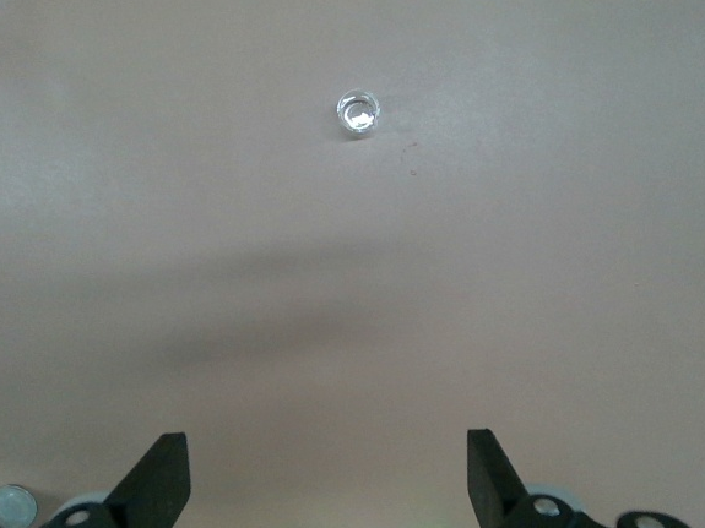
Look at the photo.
Question: Depth estimate for the surface at x=635, y=196, please. (in centimetres) Tell me briefly.
Answer: Approximately 60.2 centimeters.

Question: Could you work out the distance between the surface at x=498, y=254 and the surface at x=139, y=433 in centimetres? Tell me briefly.
Answer: Somewhere around 56.8 centimeters.

Question: Can you tell if the surface at x=139, y=433 is more than 30 centimeters away from the camera? (Y/N)
Answer: Y

